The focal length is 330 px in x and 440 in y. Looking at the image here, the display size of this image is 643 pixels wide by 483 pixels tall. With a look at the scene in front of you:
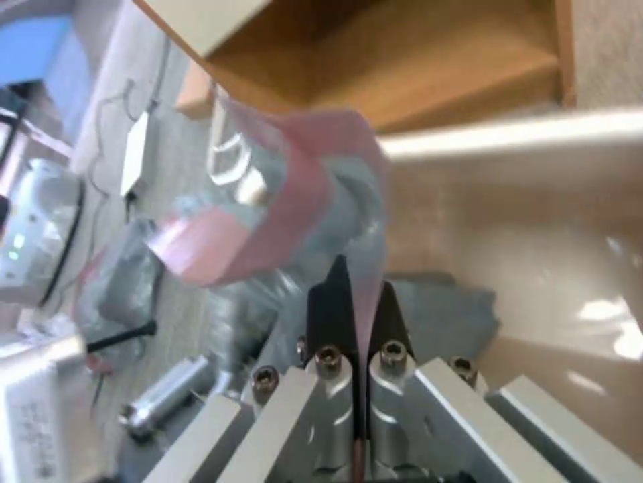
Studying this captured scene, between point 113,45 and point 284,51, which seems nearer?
point 284,51

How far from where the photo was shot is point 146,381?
2.804 feet

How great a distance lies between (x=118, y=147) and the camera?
143.5cm

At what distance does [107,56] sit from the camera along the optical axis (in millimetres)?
1960

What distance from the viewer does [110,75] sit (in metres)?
1.800

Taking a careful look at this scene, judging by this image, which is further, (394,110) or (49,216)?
(49,216)

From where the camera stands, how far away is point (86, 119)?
189.2 centimetres

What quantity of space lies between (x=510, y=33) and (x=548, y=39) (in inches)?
1.79

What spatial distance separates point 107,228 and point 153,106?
0.406 meters

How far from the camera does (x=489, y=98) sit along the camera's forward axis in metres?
0.425

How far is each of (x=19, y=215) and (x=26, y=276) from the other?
207 millimetres

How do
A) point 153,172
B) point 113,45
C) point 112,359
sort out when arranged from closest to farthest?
point 112,359 → point 153,172 → point 113,45

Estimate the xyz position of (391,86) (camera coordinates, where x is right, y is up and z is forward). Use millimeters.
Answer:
(104, 176, 496)

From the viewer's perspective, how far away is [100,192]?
1437 millimetres

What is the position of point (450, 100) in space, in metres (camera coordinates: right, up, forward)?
(0.171, 0.141, 0.436)

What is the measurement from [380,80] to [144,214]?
3.019ft

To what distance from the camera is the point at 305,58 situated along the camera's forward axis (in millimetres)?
635
